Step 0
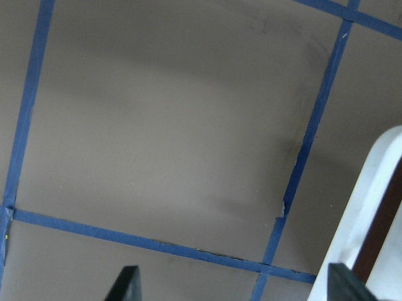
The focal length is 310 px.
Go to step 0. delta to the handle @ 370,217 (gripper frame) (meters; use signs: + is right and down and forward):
+0.069, -0.030, -0.005
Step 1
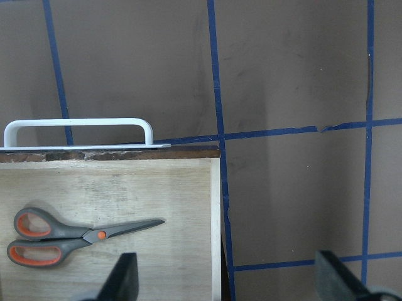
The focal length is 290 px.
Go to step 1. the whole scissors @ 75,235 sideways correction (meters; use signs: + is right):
-0.170
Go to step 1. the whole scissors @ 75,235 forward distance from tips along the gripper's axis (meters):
0.194
